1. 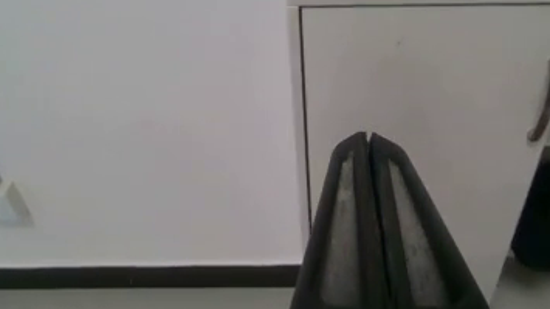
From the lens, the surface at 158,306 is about 38 inches away.
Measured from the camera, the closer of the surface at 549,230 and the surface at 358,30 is the surface at 358,30.
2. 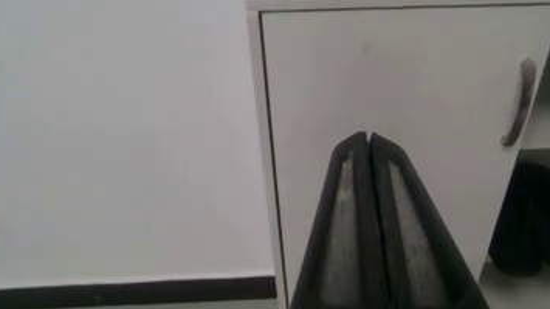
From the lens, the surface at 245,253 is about 35 inches away.
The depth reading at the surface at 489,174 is 17 inches.
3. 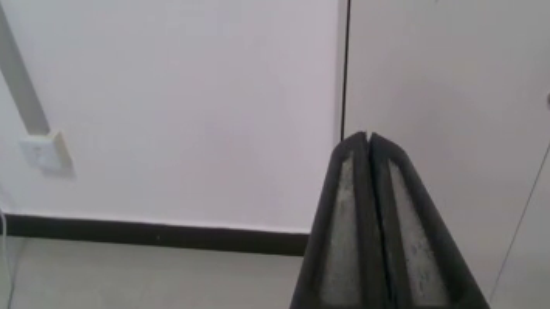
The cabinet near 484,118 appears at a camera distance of 19 inches.
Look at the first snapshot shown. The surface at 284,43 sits 26 inches from the camera.
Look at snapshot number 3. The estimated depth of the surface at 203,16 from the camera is 29 inches.
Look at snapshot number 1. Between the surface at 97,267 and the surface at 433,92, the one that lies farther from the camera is the surface at 97,267.
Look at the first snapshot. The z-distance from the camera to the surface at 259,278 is 38 inches.
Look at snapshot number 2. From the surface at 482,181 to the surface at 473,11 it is 7 inches.
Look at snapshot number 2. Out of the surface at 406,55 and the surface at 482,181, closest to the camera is the surface at 406,55.
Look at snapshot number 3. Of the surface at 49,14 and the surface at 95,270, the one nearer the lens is the surface at 49,14.
